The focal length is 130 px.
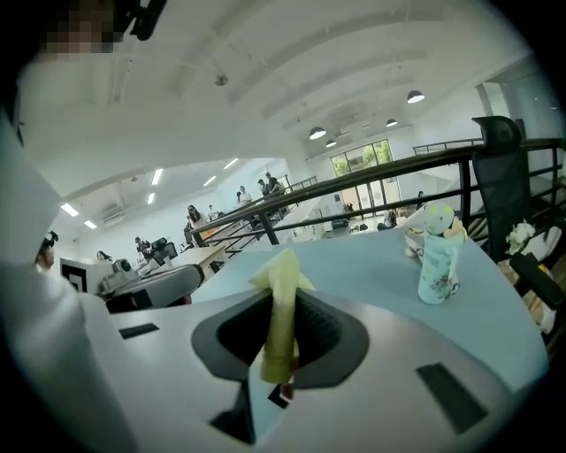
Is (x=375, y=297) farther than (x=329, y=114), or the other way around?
(x=329, y=114)

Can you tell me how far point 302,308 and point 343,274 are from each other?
15.27 inches

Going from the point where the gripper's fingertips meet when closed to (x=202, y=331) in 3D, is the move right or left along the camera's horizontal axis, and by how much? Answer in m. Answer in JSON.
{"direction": "left", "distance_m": 0.030}

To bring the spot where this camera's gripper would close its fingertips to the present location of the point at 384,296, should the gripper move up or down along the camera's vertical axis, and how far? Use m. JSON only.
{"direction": "down", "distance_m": 0.144}

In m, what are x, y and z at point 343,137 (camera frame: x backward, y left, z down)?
(-5.795, -3.008, -4.186)

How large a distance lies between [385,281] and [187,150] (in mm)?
3026

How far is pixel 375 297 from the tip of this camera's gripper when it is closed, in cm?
32.8

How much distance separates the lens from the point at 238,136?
10.069ft

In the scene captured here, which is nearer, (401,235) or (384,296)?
(384,296)

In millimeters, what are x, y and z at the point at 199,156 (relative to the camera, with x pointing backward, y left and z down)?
(-2173, 1657, -1236)

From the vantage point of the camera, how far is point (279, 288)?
0.094 meters

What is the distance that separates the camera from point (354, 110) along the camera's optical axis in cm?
441.6

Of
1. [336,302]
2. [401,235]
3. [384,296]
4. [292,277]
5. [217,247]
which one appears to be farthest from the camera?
[217,247]

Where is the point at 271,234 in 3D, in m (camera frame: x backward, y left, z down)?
(-1.138, 0.117, 0.133)

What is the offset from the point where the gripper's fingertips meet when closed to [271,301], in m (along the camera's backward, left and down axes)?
(0.015, 0.003, 0.009)

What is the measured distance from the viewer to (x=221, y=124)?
2.624 meters

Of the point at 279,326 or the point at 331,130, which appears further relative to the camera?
the point at 331,130

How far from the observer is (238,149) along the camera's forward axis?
120.29 inches

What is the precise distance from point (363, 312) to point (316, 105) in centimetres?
586.6

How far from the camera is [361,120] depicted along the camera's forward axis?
15.609 feet

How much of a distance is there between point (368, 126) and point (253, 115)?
5.232 meters

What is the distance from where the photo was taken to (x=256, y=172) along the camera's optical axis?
5679mm

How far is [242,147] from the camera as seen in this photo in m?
3.182

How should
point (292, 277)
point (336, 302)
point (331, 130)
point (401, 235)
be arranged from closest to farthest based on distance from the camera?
point (336, 302)
point (292, 277)
point (401, 235)
point (331, 130)

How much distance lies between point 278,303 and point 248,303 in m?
0.025

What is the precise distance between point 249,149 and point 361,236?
3.745 metres

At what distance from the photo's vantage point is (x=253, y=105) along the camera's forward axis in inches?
125.56
